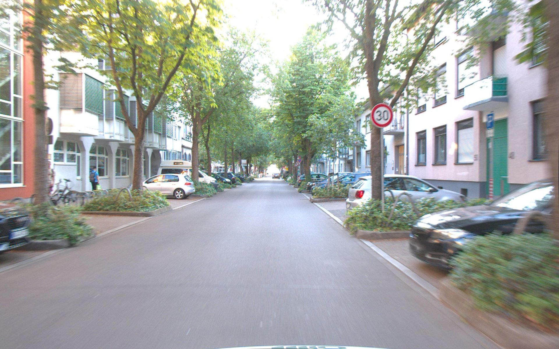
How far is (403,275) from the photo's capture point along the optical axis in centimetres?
723

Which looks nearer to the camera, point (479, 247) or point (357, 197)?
point (479, 247)

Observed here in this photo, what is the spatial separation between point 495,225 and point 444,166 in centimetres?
1840

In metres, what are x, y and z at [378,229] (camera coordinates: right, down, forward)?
(2.30, 1.35, 11.46)

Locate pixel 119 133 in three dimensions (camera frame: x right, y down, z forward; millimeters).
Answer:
(-10515, -2363, 30063)

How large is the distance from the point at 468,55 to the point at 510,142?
4843 millimetres

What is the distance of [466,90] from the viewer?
73.0 ft

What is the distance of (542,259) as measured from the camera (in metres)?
4.65

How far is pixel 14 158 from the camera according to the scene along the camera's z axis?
20516 mm

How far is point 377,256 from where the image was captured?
29.4 ft

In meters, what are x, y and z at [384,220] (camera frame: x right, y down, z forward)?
(2.48, 1.16, 11.68)

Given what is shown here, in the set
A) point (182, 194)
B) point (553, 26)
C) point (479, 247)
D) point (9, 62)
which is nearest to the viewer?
point (553, 26)

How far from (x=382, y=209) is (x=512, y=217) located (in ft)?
18.7

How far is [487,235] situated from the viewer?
5.45 meters

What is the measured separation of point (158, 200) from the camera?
18746 mm

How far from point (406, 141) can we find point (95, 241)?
78.5ft

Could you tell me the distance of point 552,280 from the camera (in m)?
4.28

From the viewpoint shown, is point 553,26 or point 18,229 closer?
point 553,26

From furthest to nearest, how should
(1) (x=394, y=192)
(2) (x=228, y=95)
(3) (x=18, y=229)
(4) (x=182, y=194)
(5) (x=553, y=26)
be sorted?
1. (2) (x=228, y=95)
2. (4) (x=182, y=194)
3. (1) (x=394, y=192)
4. (3) (x=18, y=229)
5. (5) (x=553, y=26)

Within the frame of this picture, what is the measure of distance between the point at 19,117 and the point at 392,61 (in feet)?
59.4

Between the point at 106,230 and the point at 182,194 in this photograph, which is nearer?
the point at 106,230

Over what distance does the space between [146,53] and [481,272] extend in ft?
35.8

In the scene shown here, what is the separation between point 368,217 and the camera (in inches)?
487
